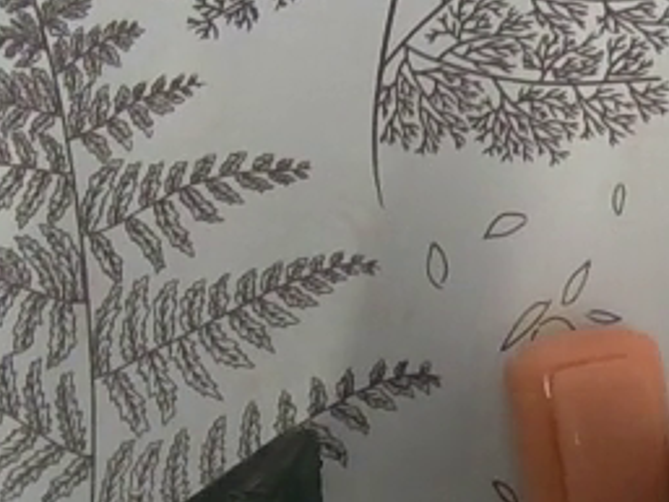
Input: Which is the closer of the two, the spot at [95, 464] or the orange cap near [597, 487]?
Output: The nearer one is the orange cap near [597, 487].
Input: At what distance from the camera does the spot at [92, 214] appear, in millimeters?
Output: It's 162 millimeters away.
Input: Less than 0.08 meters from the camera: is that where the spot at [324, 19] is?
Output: no
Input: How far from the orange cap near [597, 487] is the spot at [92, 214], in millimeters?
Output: I get 85 millimeters.
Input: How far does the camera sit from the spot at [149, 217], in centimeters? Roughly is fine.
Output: Depth: 16 centimeters.
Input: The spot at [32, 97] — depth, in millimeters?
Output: Somewhere near 165 millimeters.
